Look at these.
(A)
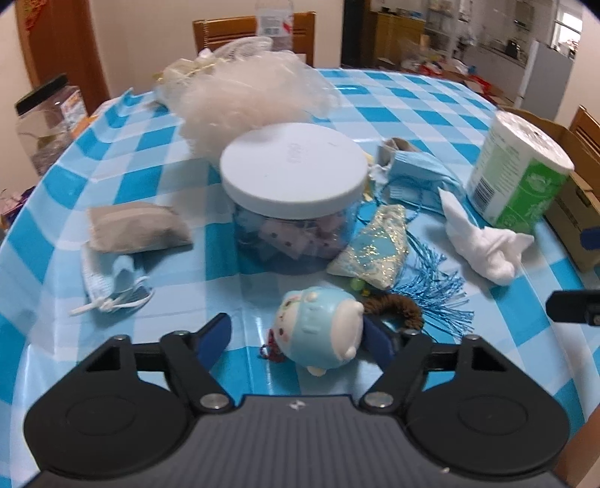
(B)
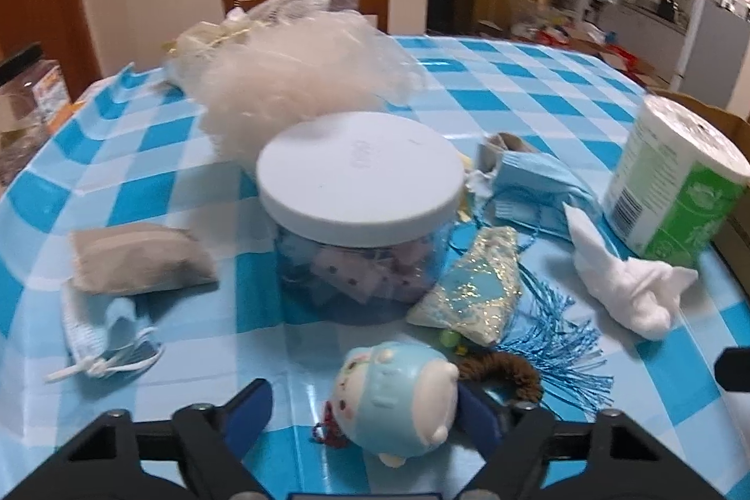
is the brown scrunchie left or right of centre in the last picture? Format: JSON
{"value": "right"}

